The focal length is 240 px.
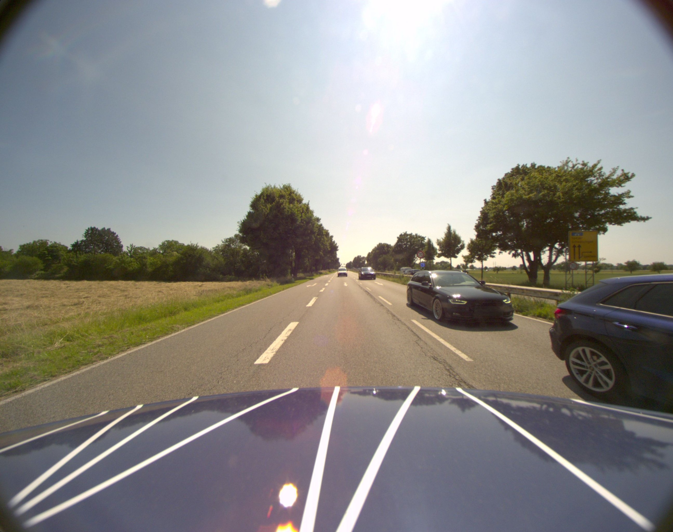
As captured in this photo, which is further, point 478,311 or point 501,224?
point 501,224

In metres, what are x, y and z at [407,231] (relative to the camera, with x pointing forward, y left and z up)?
(66.82, -19.71, 10.53)

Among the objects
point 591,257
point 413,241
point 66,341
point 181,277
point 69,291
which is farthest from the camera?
point 413,241

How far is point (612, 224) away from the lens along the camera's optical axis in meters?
19.7

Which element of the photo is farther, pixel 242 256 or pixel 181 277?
pixel 242 256

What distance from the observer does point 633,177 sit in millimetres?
18166

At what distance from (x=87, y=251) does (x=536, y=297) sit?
9371 cm

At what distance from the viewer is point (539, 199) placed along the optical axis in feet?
62.9

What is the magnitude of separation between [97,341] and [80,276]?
73.6 meters

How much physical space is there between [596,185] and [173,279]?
65.5 m

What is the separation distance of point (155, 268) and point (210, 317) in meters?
57.3

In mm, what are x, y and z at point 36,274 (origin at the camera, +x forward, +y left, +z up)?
(58253, 74220, -1536)

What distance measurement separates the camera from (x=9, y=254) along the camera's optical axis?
2917 inches

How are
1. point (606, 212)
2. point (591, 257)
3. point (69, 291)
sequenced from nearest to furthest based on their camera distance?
point (591, 257) → point (606, 212) → point (69, 291)

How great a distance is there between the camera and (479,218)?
28.5 meters

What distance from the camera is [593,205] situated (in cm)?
1857

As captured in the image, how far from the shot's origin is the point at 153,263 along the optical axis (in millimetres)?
59597

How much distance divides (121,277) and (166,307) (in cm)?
6172

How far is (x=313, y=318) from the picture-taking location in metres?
7.98

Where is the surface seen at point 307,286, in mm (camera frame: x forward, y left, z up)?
(22497, 2890, -1682)

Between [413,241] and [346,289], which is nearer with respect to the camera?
[346,289]

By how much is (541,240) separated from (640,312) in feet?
80.7

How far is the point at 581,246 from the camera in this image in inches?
679
